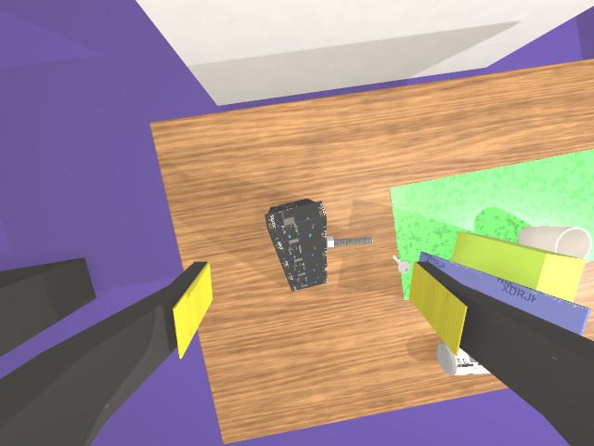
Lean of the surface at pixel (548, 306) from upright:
20 deg
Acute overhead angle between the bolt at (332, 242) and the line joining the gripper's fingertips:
3 deg
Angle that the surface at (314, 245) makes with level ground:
49 deg
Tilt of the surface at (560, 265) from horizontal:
0 deg
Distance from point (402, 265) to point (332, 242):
136 millimetres
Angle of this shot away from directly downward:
9 deg
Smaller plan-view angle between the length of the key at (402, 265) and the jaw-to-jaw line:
46 deg
